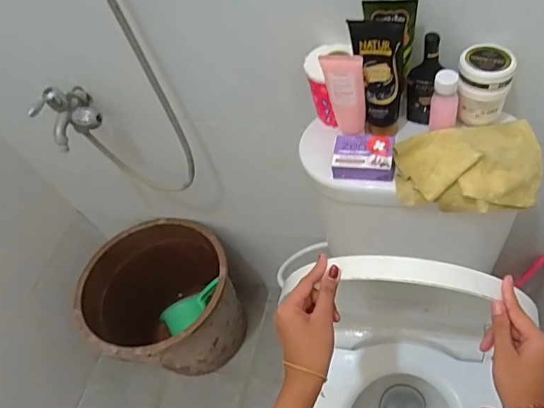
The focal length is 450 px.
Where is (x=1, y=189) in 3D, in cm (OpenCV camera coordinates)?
(-63.7, -2.9, 126.9)

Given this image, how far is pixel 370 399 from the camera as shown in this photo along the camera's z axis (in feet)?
3.149

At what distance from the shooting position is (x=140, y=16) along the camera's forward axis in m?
0.827

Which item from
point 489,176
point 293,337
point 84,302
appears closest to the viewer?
point 293,337

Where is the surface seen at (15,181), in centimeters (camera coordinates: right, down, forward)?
(-61.8, -5.1, 129.8)

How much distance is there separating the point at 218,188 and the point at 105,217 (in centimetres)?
59.9

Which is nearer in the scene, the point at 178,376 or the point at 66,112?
the point at 66,112

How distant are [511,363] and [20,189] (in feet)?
4.149

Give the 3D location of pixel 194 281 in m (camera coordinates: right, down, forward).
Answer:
(-0.237, 0.258, 1.552)

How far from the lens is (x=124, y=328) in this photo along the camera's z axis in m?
1.407

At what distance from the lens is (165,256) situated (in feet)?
4.793

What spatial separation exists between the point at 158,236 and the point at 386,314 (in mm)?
800

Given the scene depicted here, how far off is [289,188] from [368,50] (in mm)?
460

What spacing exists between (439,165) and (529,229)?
20.34 inches

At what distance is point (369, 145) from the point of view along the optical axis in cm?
66.2

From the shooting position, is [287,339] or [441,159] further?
[441,159]

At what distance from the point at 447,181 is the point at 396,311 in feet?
1.092

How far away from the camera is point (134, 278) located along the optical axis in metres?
1.399

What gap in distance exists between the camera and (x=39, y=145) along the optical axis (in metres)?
1.291

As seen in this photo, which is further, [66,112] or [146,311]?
[146,311]

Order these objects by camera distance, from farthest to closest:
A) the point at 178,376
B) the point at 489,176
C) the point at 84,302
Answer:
1. the point at 178,376
2. the point at 84,302
3. the point at 489,176

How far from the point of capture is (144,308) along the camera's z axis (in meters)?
1.452

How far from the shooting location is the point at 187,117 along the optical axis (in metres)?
0.980
